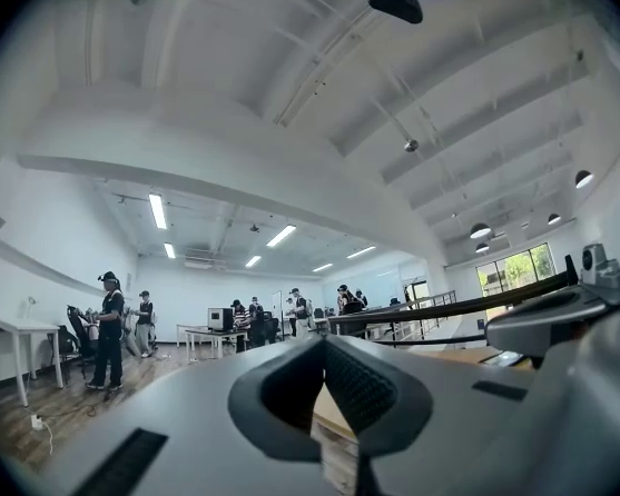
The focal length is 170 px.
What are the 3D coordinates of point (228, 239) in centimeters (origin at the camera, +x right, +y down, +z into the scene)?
(-238.3, -25.2, 470.0)

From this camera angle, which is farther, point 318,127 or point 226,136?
point 318,127

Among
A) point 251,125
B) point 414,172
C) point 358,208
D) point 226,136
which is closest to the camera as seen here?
point 226,136

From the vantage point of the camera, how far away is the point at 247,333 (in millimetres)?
3065

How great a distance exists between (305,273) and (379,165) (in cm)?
404.8

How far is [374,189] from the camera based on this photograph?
298.4 centimetres

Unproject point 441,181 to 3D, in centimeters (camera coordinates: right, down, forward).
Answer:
(314.0, -162.9, 326.6)

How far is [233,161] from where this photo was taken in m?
1.400

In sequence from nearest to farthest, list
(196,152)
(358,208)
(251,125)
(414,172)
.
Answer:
1. (196,152)
2. (251,125)
3. (358,208)
4. (414,172)

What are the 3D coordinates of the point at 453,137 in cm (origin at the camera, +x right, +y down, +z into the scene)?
(257.0, -204.8, 214.5)

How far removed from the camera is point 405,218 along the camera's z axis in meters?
3.589

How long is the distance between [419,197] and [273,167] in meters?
3.987

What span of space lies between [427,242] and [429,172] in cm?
215.1

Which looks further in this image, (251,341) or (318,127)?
(251,341)

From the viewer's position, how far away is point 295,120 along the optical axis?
6.204 feet

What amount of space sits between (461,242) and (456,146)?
3835mm

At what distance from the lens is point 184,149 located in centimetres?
113.8

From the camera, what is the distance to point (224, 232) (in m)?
4.203

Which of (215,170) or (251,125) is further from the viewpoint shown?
(251,125)

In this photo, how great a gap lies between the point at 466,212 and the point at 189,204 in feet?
23.159

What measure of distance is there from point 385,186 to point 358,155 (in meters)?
1.036

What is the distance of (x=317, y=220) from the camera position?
199.8 cm

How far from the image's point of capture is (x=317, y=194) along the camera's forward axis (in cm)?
196.8
